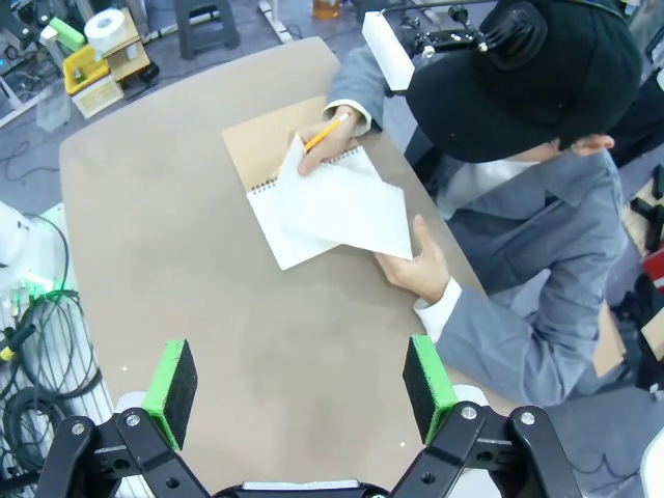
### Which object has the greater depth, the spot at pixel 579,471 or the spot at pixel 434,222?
The spot at pixel 579,471.

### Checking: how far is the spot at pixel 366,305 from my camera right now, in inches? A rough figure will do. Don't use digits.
Twenty-one inches.

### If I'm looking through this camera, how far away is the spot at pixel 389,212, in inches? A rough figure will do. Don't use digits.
Twenty-two inches.

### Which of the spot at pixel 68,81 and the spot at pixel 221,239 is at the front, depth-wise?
The spot at pixel 221,239.

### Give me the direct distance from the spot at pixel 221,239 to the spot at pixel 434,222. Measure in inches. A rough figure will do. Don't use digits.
Thirteen inches.

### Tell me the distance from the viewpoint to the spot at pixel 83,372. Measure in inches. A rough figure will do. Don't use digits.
Twenty-four inches.

